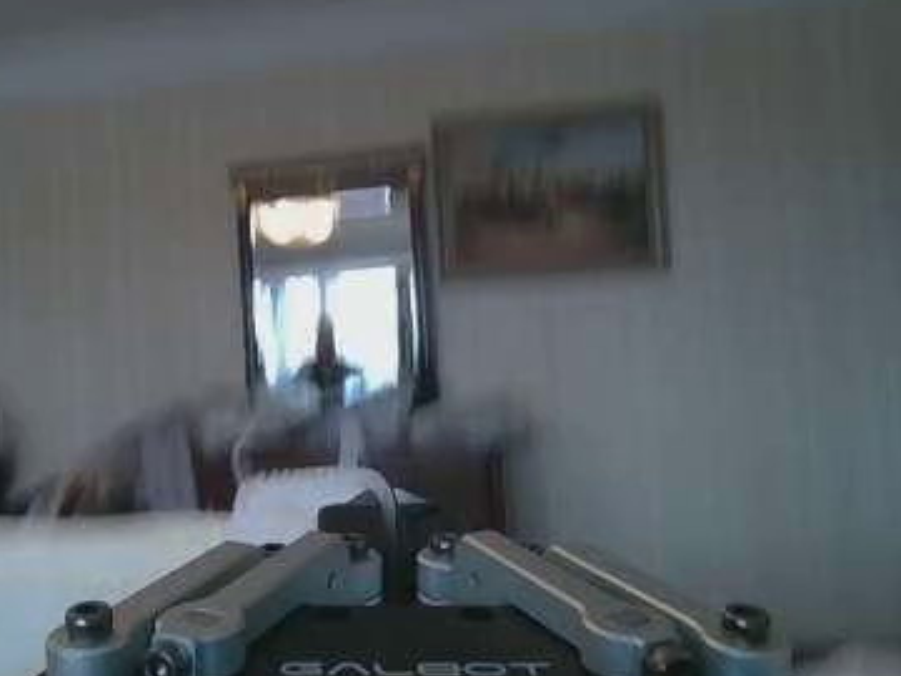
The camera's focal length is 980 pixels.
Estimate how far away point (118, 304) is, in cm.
384.9
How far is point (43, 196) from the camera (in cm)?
394.7
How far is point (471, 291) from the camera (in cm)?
354.9
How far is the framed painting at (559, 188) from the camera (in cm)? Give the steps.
Actual size ≈ 79.8 cm
Edge pixels: (436, 198), (663, 181)
Size in the image = sqrt((663 - 436)^2 + (198 - 181)^2) = 228 px
Depth = focal length * actual size / size in the image = 980 * 79.8 / 228 = 343.0 cm
